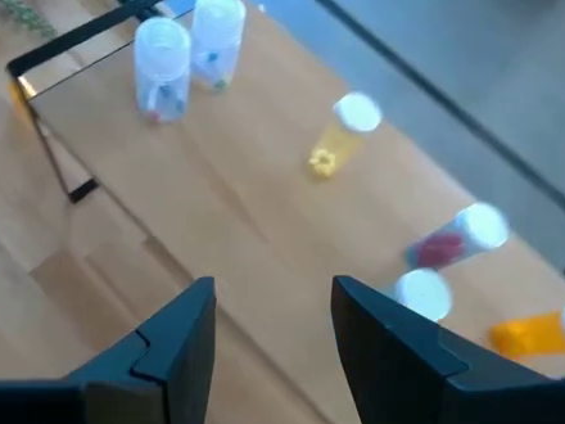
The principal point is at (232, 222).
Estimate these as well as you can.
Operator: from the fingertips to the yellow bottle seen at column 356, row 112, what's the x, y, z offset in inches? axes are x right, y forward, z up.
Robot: (2.2, 5.2, 3.2)
